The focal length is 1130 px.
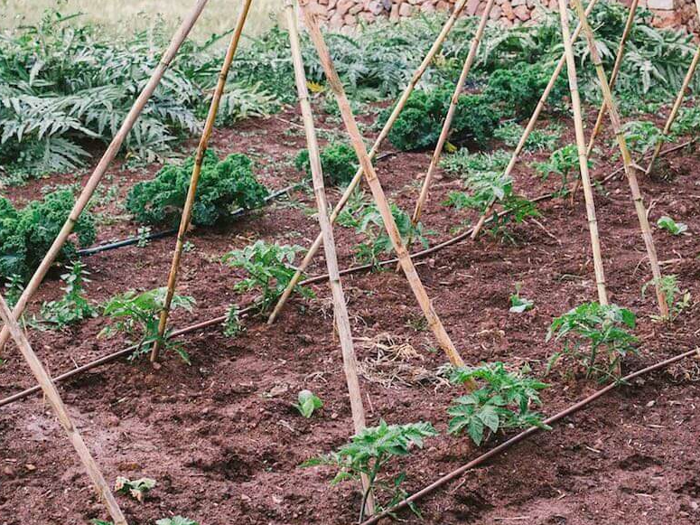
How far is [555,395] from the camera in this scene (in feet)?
12.9

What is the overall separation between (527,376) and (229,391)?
3.35 feet

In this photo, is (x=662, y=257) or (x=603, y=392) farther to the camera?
(x=662, y=257)

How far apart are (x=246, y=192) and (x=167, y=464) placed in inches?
91.4

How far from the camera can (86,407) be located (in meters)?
3.85

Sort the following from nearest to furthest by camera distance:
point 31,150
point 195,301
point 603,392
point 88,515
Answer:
point 88,515, point 603,392, point 195,301, point 31,150

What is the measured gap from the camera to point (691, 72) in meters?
6.31

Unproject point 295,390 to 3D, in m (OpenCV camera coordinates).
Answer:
(-0.19, 0.44, 3.95)

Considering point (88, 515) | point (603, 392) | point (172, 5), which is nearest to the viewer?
point (88, 515)

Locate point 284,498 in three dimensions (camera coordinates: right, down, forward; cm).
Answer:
(-19, 67, 328)

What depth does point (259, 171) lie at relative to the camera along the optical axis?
6677 mm

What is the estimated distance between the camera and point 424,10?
11.3 metres

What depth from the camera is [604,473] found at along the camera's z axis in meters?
3.45

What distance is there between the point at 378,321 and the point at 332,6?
8.37 m

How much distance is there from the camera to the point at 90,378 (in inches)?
160

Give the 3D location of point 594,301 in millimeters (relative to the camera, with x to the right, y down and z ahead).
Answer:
(998, 154, 4682)

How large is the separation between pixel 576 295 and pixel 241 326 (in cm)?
141

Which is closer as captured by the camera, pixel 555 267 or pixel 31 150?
pixel 555 267

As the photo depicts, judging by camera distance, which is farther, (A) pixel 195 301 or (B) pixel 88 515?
(A) pixel 195 301

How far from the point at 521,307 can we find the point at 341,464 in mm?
1508

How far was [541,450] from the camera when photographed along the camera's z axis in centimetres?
356

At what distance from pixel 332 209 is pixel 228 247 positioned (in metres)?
0.57

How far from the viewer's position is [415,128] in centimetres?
715
